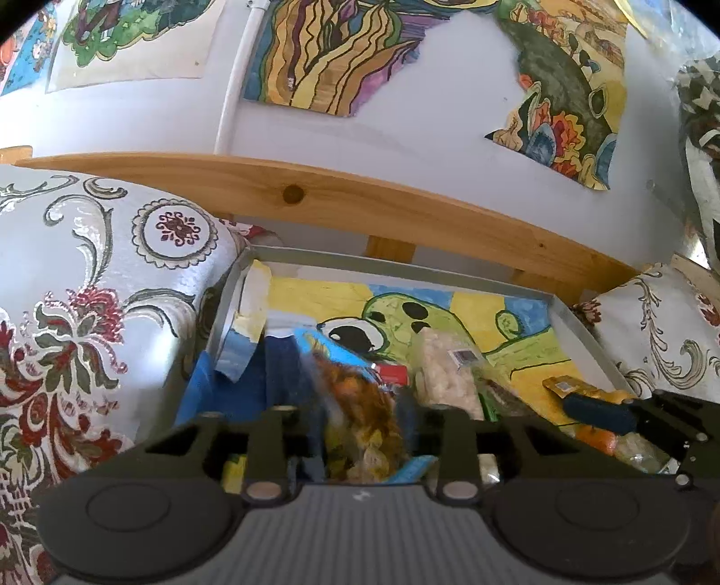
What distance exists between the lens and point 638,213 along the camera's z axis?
42.9 cm

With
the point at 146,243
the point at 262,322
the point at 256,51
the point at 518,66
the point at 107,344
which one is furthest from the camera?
the point at 518,66

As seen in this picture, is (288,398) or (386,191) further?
(386,191)

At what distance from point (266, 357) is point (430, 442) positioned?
0.14 metres

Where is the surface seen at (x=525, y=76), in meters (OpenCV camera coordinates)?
(0.213, -0.310, 0.316)

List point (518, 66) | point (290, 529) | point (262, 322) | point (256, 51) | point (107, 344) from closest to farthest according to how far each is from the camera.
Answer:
point (290, 529)
point (107, 344)
point (262, 322)
point (256, 51)
point (518, 66)

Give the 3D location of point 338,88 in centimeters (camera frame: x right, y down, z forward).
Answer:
(-2.8, -24.7, 30.8)

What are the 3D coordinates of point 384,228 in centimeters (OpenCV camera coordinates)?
(2.2, -8.3, 32.2)

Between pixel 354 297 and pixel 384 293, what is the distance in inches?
1.22

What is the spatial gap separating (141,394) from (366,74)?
36.8 cm

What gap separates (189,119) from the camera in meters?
0.29

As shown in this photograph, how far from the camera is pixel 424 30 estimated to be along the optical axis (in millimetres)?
283

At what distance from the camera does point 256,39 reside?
262 millimetres

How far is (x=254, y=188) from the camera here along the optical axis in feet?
0.93

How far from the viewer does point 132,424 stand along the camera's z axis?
0.13 m

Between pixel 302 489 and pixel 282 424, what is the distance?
0.104ft

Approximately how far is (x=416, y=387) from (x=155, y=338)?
17.3 cm

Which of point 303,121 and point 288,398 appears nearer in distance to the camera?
point 288,398

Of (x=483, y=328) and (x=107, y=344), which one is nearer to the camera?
(x=107, y=344)

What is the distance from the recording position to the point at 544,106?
339mm

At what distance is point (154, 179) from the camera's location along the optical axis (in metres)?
0.25

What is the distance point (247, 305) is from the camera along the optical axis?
0.25 m

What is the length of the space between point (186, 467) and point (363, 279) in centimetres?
26.8
